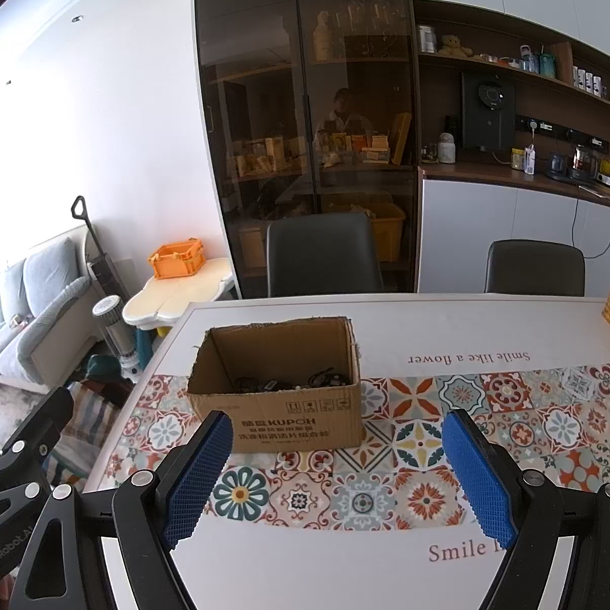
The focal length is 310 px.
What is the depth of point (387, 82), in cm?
96.0
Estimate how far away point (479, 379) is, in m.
0.562
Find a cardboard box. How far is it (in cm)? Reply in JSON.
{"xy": [322, 417], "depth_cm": 40.9}
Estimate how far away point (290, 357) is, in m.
0.529
